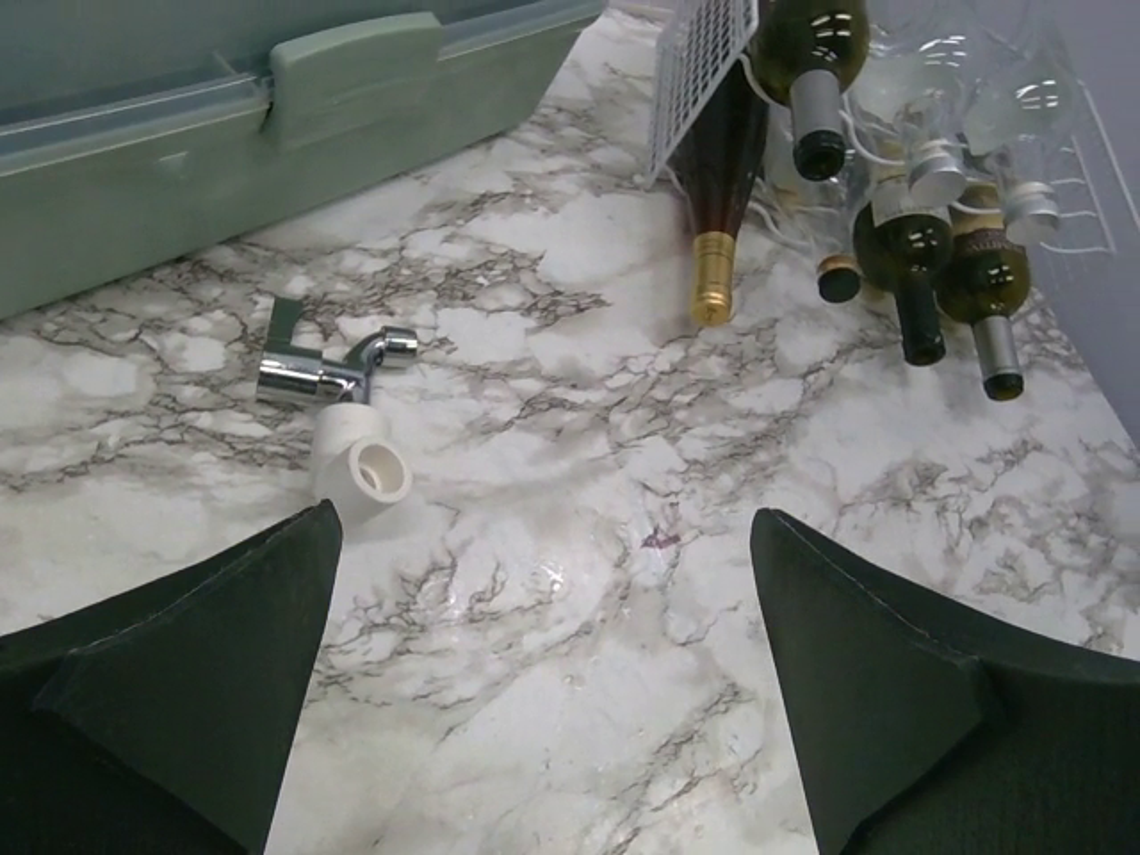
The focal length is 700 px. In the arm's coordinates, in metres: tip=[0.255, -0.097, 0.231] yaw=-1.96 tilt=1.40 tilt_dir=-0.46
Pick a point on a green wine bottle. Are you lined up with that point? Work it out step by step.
Green wine bottle: pixel (809, 45)
Going straight down, the gripper lands at: (382, 690)
Gap right in the image ≈ 0.185 m
Gap up in the image ≈ 0.367 m
Image right, in the arm's axes = (cos(yaw), sin(yaw)) = (cos(-1.96), sin(-1.96)) = (-0.379, -0.925)
Image up, in the arm's axes = (-sin(yaw), cos(yaw)) = (0.925, -0.379)
Move = gap right * image right + gap up * image up = 0.185 * (-0.379, -0.925) + 0.367 * (0.925, -0.379) = (0.269, -0.310) m
New position = tip + move = (0.255, -0.097) + (0.269, -0.310) = (0.524, -0.407) m
Distance to move = sqrt(0.269^2 + (-0.310)^2) = 0.410 m
Lined up (within 0.02 m)? 0.410 >= 0.02, so no
